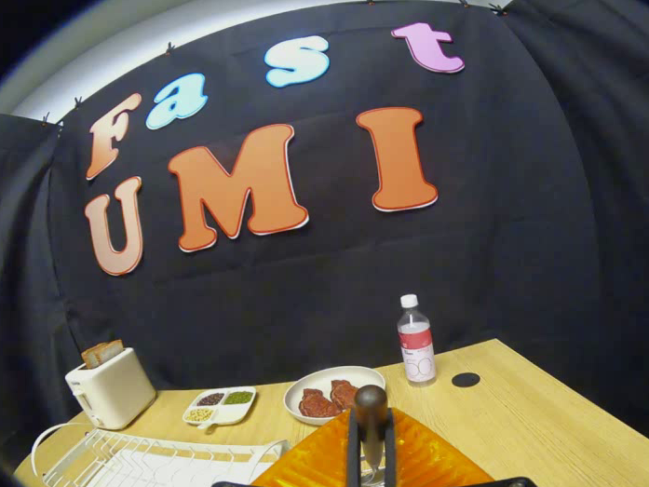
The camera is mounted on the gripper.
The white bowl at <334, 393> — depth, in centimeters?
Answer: 49.7 centimeters
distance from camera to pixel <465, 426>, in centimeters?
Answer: 31.8 centimeters
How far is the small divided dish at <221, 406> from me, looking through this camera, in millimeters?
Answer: 516 millimeters
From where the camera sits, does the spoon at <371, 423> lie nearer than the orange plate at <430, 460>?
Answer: Nope
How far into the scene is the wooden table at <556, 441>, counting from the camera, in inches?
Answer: 8.2 inches
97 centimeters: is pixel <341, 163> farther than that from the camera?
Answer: Nope
